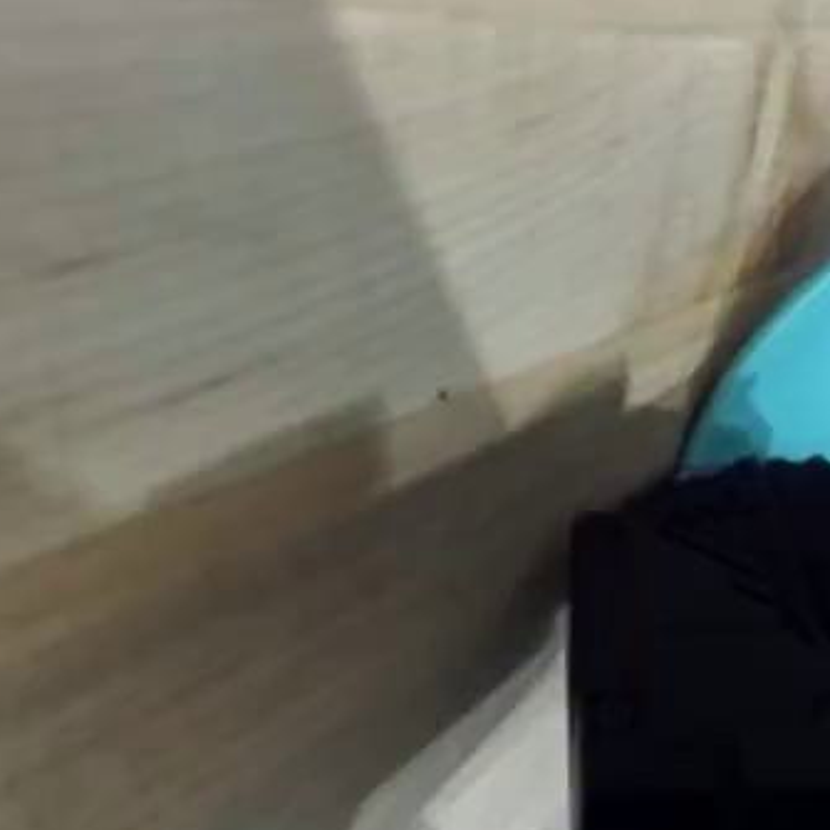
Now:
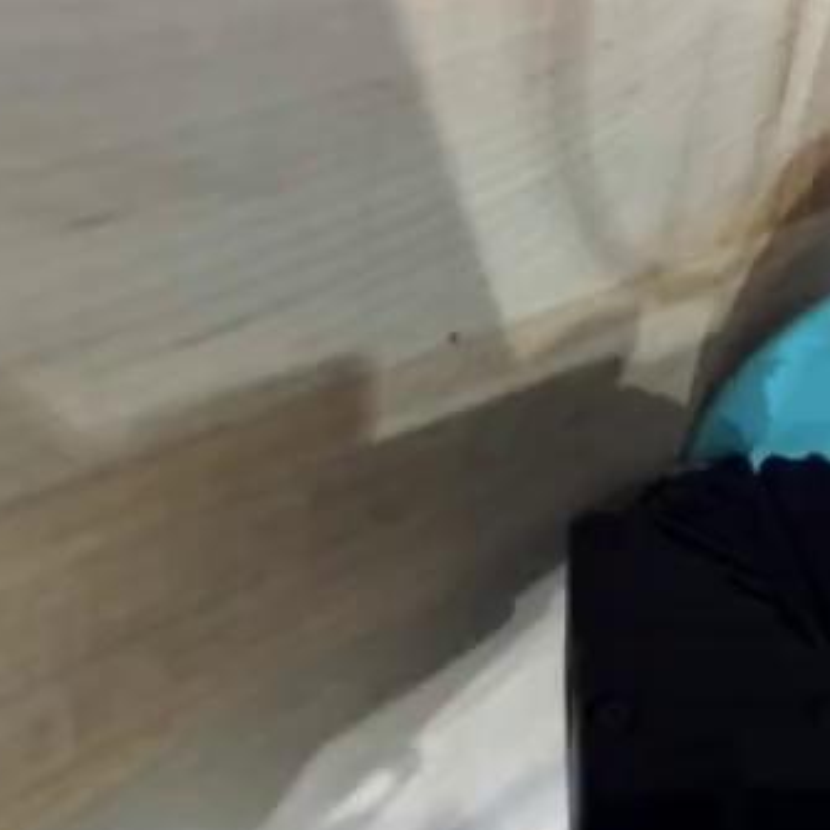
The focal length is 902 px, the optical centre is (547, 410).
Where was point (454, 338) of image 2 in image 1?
[443, 395]
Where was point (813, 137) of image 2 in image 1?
[781, 194]
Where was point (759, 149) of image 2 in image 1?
[731, 206]
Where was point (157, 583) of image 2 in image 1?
[129, 672]
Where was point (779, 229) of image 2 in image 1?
[749, 285]
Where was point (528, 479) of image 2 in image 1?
[514, 546]
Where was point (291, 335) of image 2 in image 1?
[278, 393]
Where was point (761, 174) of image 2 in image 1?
[734, 231]
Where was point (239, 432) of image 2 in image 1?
[221, 499]
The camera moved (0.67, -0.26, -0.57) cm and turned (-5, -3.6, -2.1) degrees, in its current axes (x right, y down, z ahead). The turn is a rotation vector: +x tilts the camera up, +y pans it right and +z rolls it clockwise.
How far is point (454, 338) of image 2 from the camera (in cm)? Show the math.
In image 1: (443, 395)
Lens distortion: small
With the camera's turn undone = (443, 395) rotated by (5, 3.6, 2.1) degrees = (502, 313)
Shift in x = 502 - 454 = 48 px
Pixels from centre = 502 - 547 = -45 px
Depth = (focal length * move right - pixels from centre * move ahead) / shift = (902 * 0.67 - (-45) * (-0.57)) / 48 = (604.34 - 25.65) / 48 = 578.69 / 48 = 12.1 cm
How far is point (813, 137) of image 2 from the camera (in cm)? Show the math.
In image 1: (781, 194)
Lens distortion: small
With the camera's turn undone = (781, 194) rotated by (5, 3.6, 2.1) degrees = (859, 114)
Shift in x = 859 - 813 = 46 px
Pixels from centre = 859 - 547 = 312 px
Depth = (focal length * move right - pixels from centre * move ahead) / shift = (902 * 0.67 - 312 * (-0.57)) / 46 = (604.34 - (-177.84)) / 46 = 782.18 / 46 = 17.0 cm
